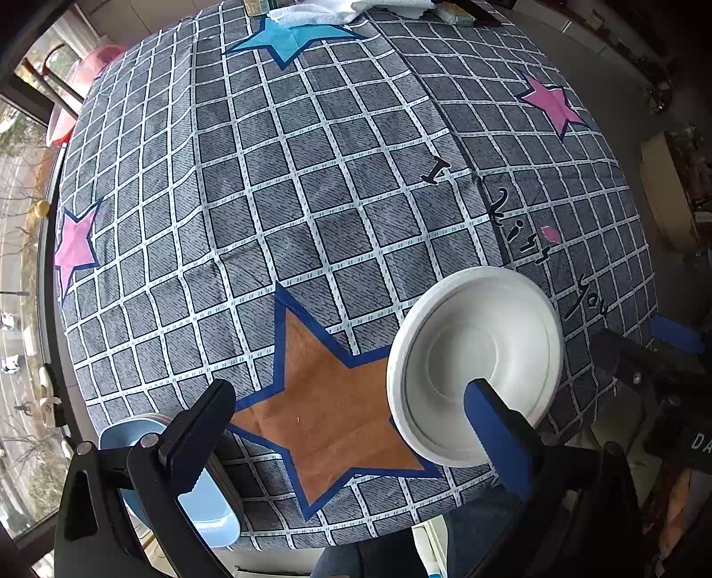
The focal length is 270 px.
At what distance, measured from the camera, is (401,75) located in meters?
0.224

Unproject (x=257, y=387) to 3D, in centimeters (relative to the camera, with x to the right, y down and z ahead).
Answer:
(-8.1, 7.2, 21.6)

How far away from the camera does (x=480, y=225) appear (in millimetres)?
220

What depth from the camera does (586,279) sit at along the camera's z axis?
22.7 centimetres

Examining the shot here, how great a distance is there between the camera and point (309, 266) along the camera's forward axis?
0.724 ft

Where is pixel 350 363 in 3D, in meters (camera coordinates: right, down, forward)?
(-0.002, 0.049, 0.220)

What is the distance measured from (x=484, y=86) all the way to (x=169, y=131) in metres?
0.391

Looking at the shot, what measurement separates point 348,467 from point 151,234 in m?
0.302

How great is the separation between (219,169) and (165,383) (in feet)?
0.712

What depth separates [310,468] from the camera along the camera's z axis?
21.5 centimetres

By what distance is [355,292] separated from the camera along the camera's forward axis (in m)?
0.222

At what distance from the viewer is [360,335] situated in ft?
0.724

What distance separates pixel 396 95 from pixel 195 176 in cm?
22.4

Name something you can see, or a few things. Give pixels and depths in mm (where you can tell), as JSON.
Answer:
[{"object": "white shallow dish", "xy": [476, 364], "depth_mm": 208}, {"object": "light blue dish", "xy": [208, 511], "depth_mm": 204}, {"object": "grey checked tablecloth", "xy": [311, 177], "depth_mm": 224}, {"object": "white towel", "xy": [321, 14]}, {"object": "pink basin", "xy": [89, 71]}]

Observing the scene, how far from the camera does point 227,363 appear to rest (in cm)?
21.7
